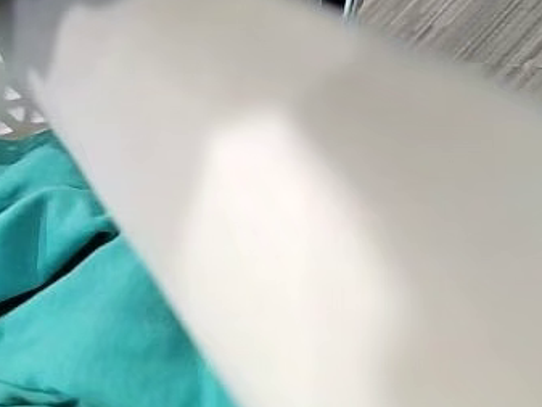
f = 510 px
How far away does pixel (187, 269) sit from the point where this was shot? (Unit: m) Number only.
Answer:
0.051
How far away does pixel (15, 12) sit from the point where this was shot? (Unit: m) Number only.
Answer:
0.065
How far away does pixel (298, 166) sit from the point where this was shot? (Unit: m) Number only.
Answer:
0.048
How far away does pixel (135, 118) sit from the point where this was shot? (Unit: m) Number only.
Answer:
0.058
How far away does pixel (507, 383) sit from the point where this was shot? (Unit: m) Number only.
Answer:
0.063
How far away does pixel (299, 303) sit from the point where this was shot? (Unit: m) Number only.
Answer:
0.045
